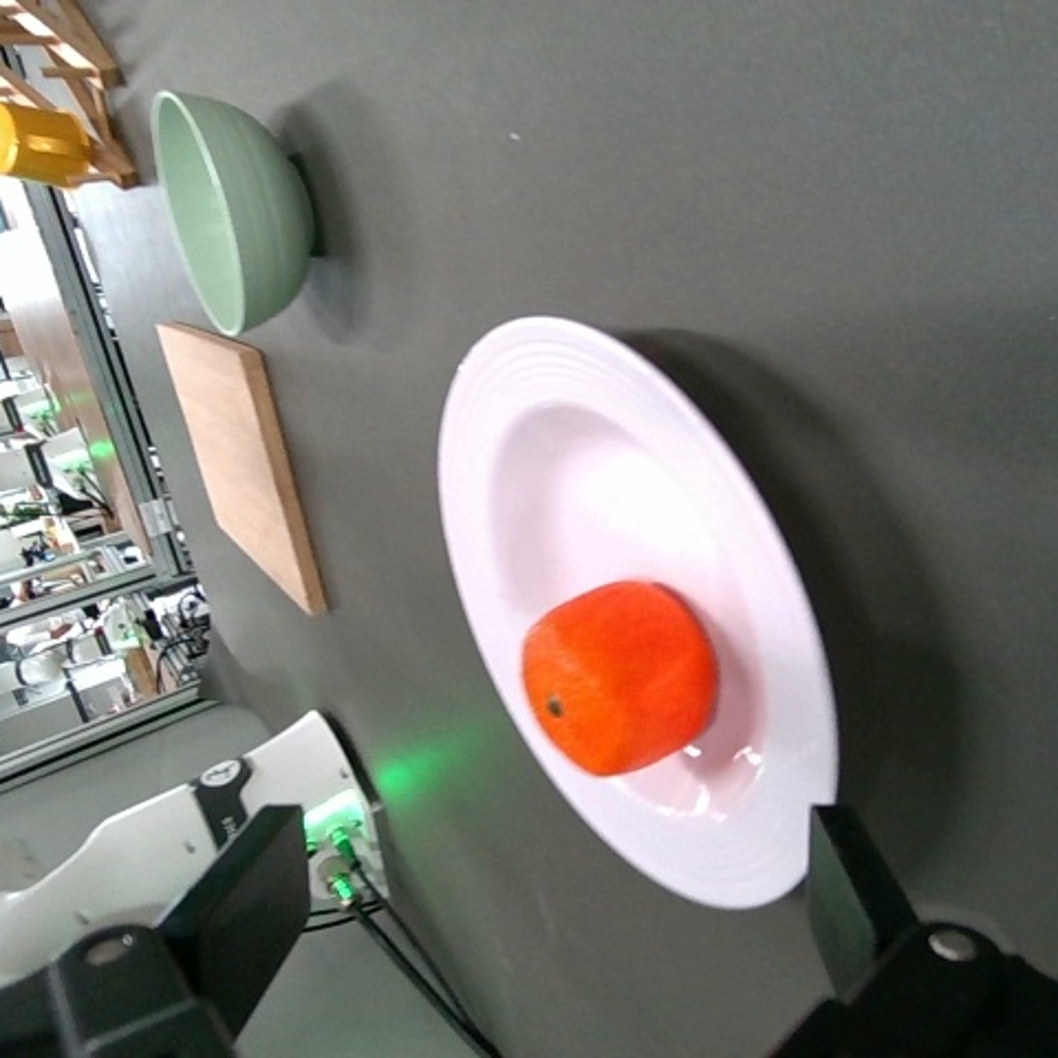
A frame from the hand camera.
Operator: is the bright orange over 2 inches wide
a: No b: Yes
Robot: b
